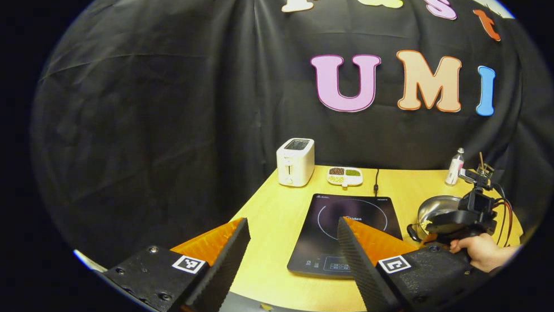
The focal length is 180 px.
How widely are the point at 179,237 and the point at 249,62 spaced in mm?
937

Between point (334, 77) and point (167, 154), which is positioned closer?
point (167, 154)

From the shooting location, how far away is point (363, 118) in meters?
0.708

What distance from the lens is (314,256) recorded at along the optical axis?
359 millimetres

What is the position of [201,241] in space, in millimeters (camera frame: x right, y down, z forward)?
(-52, 66, 101)

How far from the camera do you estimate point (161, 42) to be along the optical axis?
35.9 cm

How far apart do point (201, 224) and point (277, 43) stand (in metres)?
1.008

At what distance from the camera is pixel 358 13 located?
1.667 ft

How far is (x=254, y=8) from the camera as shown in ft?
2.210

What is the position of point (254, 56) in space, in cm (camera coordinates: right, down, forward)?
(-12.8, -56.2, 77.4)

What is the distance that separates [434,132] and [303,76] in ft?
2.276

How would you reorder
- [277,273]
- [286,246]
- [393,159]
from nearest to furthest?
[277,273]
[286,246]
[393,159]

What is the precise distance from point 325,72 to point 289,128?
1.150ft

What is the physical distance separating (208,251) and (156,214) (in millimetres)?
563

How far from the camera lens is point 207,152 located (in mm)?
668

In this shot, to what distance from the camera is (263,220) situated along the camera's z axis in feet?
1.775

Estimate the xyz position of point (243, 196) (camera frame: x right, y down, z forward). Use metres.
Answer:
(-0.188, 0.252, 0.954)

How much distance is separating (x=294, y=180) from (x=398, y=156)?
0.503 m

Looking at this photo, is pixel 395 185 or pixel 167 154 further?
pixel 395 185

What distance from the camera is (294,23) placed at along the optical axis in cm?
65.4

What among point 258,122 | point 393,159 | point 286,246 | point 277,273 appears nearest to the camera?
point 277,273

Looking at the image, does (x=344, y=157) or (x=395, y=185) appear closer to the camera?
(x=395, y=185)

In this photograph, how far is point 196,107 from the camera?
581 millimetres
